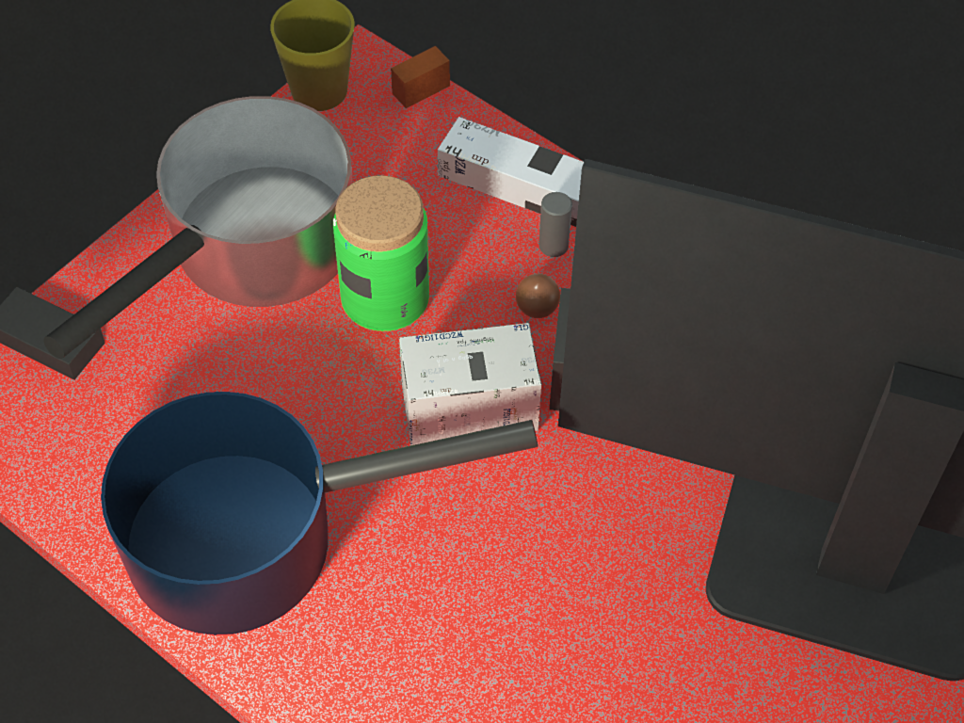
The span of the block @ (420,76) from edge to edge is 4 centimeters.
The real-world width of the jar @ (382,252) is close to 8 centimeters.
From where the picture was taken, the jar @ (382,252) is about 135 centimeters away.
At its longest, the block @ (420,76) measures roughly 6 centimeters.
